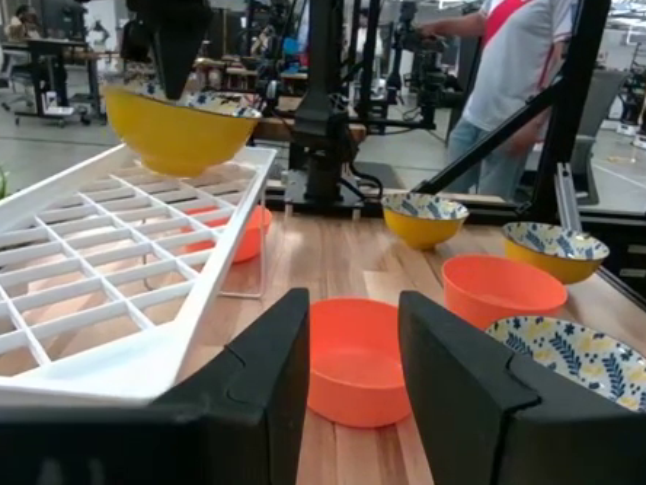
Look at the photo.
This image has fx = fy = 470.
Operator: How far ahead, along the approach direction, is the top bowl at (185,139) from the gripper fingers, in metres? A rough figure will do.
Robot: 0.23 meters
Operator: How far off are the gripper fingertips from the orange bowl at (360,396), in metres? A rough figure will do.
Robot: 0.22 meters
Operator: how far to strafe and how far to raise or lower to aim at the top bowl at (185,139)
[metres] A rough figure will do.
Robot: left by 0.10 meters, up by 0.00 meters
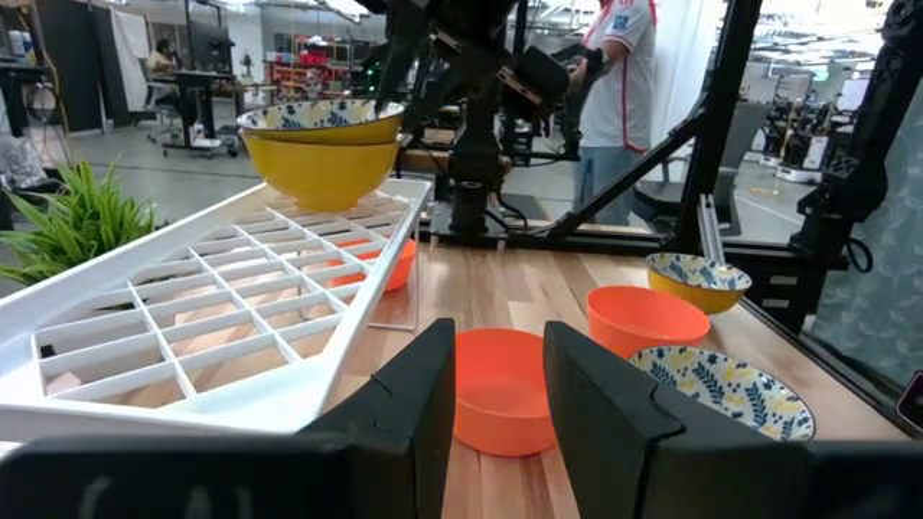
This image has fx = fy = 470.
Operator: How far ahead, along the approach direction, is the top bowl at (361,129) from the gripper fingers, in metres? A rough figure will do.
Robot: 0.23 meters
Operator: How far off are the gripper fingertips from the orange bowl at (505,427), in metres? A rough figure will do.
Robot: 0.23 meters
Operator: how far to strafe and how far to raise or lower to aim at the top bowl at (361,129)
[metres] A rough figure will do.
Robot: left by 0.08 meters, up by 0.03 meters
